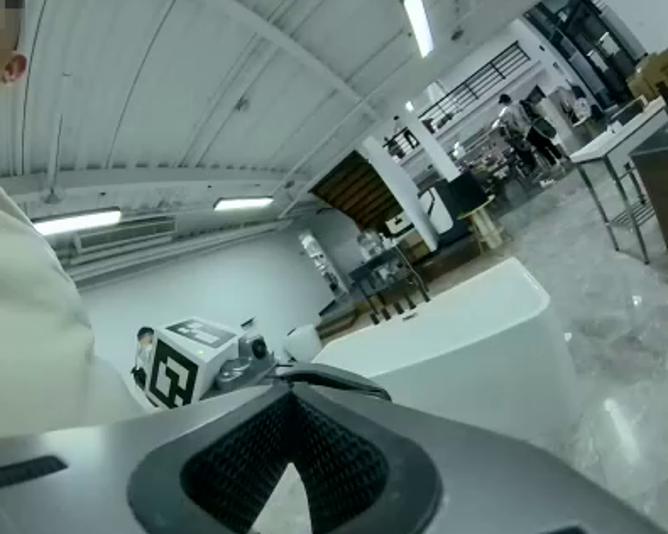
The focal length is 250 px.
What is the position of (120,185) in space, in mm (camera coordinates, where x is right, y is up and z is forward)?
(-1842, 731, 1714)

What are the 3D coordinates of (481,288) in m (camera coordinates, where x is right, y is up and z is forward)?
(0.796, -0.114, 1.327)

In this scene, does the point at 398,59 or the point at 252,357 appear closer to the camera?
the point at 252,357

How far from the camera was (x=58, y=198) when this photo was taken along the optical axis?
112.5cm

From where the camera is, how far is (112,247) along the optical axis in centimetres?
224.3

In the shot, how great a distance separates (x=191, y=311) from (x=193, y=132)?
2422 mm

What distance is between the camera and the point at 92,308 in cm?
221.1

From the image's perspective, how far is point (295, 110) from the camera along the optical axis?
2.75 metres

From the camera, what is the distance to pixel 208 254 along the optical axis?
388.8cm

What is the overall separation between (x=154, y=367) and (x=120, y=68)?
2056 millimetres

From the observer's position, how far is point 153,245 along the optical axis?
9.201 feet

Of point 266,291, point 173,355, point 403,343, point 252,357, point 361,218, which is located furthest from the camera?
point 361,218

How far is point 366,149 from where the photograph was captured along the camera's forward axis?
168.04 inches

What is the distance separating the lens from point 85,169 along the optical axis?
4.803 ft

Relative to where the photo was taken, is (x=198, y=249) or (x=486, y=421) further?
(x=198, y=249)

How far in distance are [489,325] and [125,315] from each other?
355.4 cm

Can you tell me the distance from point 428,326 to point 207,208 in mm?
3199

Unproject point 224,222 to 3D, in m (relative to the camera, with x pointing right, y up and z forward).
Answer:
(-1.853, 0.769, 4.047)

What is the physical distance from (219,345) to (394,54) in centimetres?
380.8

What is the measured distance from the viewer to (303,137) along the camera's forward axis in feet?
11.18

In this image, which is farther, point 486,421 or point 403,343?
point 403,343

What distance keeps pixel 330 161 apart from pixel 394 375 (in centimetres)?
415.3

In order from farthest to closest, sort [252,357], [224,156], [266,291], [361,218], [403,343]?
[361,218]
[266,291]
[224,156]
[403,343]
[252,357]
